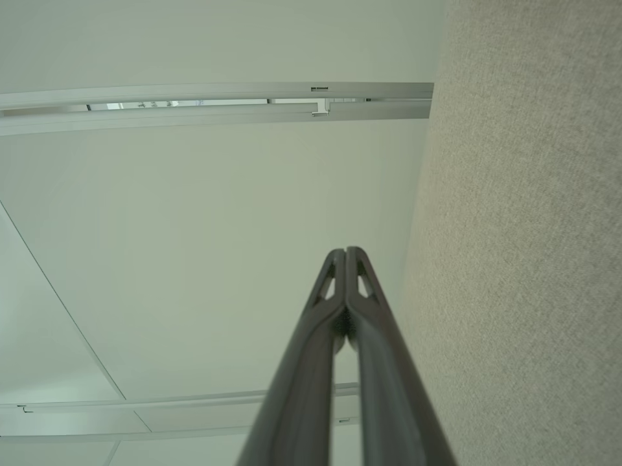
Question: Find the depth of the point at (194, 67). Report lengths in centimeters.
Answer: Somewhere near 57.3 cm.

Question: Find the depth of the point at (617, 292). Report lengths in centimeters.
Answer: Somewhere near 12.3 cm.

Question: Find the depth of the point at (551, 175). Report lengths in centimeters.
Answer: Somewhere near 15.7 cm.

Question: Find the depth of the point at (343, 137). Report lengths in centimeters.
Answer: Somewhere near 61.7 cm.

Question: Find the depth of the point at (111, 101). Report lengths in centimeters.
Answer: Somewhere near 60.0 cm.

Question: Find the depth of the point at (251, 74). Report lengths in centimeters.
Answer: Somewhere near 57.7 cm.

